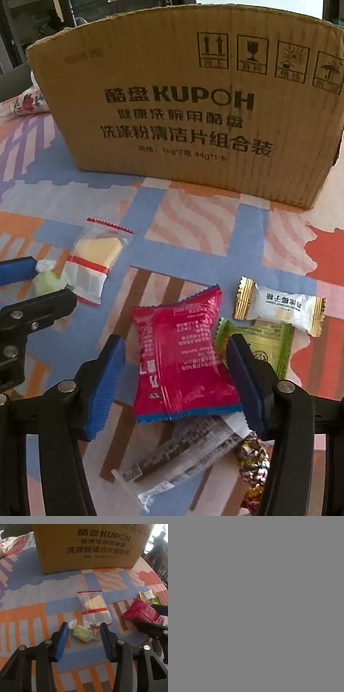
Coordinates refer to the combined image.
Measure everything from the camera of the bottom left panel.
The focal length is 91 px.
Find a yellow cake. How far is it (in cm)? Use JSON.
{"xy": [94, 607], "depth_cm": 13.3}
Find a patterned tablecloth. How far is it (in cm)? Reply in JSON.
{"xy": [18, 612], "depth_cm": 12.5}
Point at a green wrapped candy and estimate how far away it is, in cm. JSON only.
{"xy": [83, 633], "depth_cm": 11.6}
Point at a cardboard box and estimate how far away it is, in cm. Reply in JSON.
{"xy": [89, 538], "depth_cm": 12.1}
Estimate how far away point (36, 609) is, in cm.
13.2
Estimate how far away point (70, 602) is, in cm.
14.5
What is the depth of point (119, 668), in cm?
4.9
